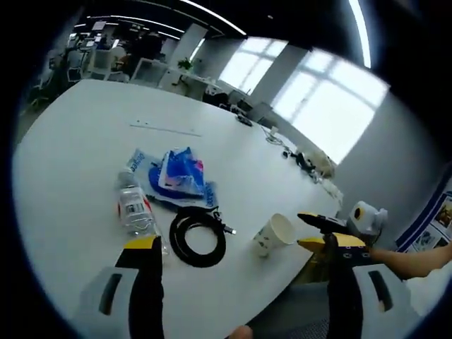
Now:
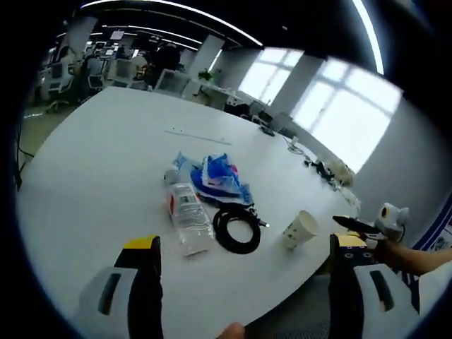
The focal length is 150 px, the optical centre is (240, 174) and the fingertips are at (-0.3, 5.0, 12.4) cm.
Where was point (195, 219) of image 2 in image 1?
[142, 232]
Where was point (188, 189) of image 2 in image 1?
[135, 196]
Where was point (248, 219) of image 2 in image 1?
[211, 224]
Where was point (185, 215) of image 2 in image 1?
[131, 227]
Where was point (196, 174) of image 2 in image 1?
[154, 172]
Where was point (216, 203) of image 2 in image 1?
[174, 206]
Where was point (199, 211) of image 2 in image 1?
[147, 222]
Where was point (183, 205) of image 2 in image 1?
[130, 216]
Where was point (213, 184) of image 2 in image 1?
[170, 185]
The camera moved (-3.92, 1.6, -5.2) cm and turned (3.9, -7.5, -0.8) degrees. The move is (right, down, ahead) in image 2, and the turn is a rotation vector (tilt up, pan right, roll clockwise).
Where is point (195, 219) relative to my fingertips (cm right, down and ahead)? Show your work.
Match in image 1: (142, 232)
Lens distortion: too large to triangulate
Estimated depth ≈ 22.5 cm
Right of the camera ≈ -7.3 cm
Down from the camera ≈ 7.4 cm
From the fingertips = (right, down, depth) − fingertips = (-7.3, 7.4, 22.5) − (-0.3, 5.0, 12.4) = (-7.0, 2.4, 10.1) cm
Would the fingertips close on that exact spot? no
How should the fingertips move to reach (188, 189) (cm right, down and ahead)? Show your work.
Match in image 1: (135, 196)
Lens distortion: too large to triangulate
Estimated depth ≈ 24.7 cm
Right of the camera ≈ -9.0 cm
Down from the camera ≈ 2.7 cm
From the fingertips = (right, down, depth) − fingertips = (-9.0, 2.7, 24.7) − (-0.3, 5.0, 12.4) = (-8.7, -2.3, 12.3) cm
Would the fingertips close on that exact spot? no
